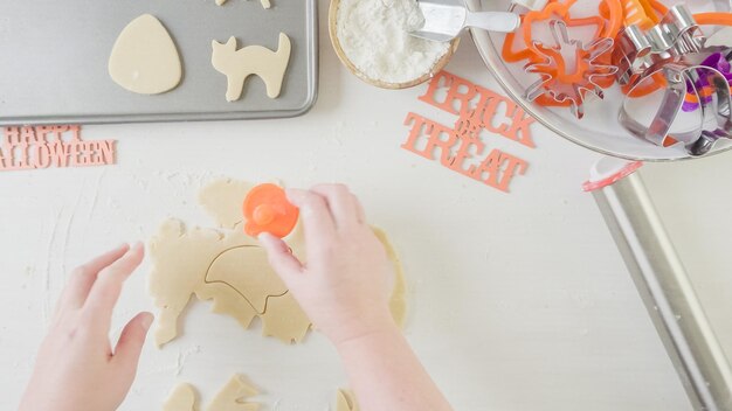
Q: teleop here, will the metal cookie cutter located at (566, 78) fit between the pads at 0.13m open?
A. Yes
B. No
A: A.
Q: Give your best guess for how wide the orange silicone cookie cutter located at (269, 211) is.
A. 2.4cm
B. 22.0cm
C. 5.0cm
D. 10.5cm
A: C.
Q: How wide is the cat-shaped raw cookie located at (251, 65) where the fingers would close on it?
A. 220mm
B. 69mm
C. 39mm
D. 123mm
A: B.
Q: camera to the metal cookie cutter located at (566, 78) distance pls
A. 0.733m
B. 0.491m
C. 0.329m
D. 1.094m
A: A.
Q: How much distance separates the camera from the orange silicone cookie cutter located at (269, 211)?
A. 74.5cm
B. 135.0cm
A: A.
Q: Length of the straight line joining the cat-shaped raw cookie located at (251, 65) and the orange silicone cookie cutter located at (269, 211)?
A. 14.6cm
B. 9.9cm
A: A.
